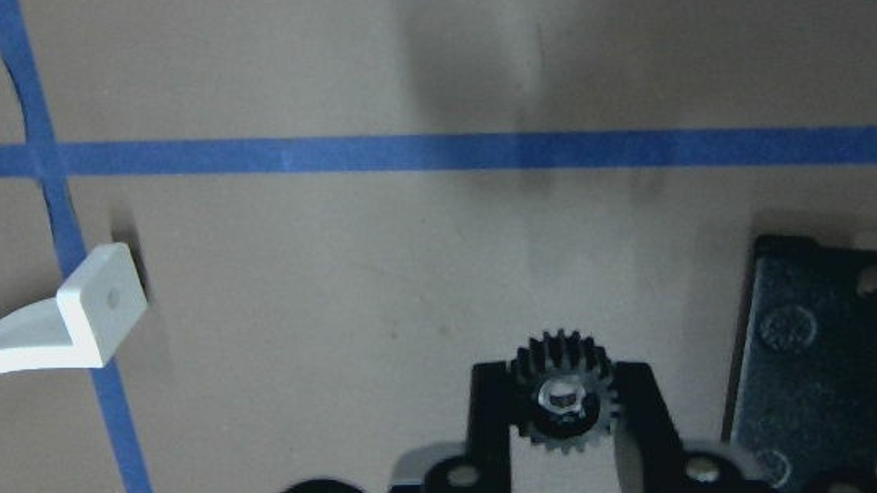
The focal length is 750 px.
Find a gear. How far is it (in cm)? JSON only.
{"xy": [560, 375], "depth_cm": 14.7}
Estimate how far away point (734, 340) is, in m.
0.206
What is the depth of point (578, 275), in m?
0.205
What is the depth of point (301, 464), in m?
0.240
